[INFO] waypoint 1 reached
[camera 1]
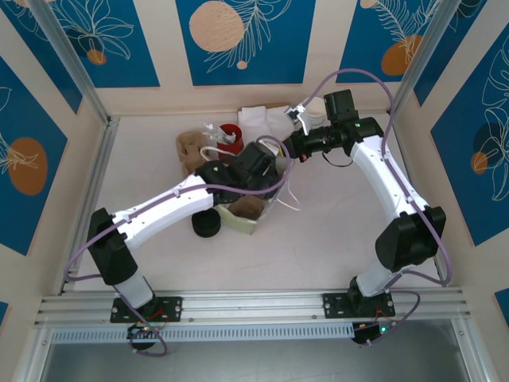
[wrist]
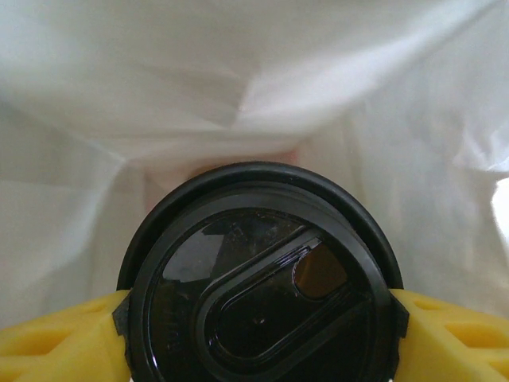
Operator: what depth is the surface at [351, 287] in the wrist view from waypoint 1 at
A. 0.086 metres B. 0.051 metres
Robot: A
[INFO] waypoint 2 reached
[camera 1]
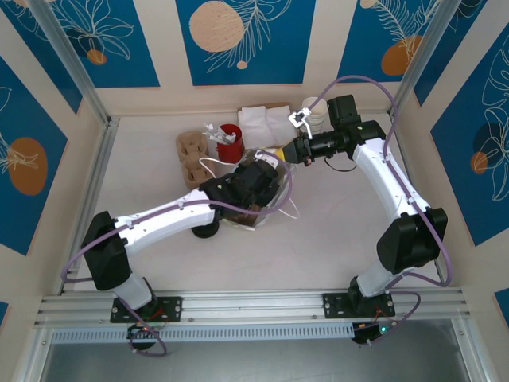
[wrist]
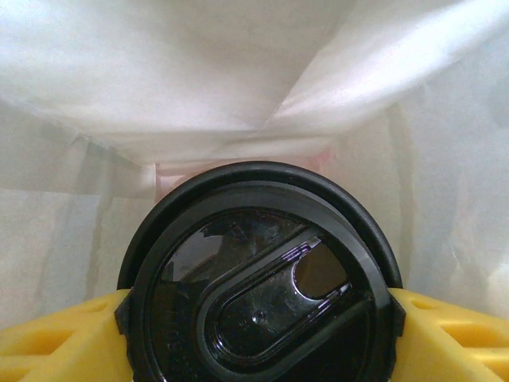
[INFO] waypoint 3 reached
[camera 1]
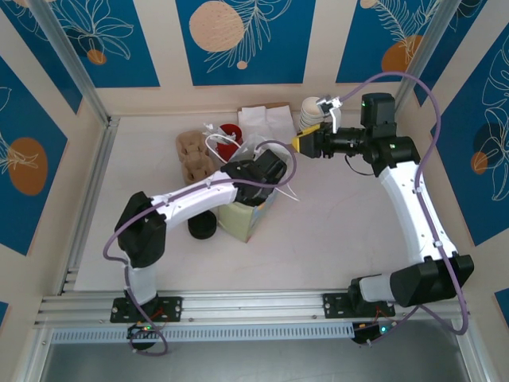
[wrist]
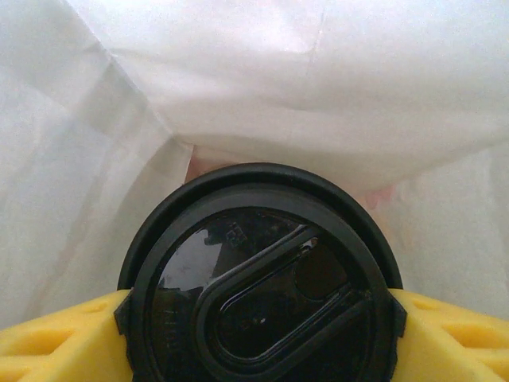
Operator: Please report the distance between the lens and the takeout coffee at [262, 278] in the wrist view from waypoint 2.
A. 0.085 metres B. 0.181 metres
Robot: A
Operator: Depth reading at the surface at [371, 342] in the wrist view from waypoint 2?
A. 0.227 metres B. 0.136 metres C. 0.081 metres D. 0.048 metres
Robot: C
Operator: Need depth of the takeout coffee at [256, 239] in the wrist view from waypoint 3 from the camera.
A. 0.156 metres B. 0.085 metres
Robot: B
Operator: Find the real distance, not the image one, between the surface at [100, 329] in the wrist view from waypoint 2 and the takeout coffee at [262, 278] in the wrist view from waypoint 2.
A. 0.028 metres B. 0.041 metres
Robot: B
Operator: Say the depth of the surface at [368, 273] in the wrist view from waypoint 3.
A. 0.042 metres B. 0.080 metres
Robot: B
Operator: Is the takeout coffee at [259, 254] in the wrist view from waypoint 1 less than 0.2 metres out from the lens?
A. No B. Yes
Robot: B
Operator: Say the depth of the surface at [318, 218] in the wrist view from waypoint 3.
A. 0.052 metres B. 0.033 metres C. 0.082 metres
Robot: C
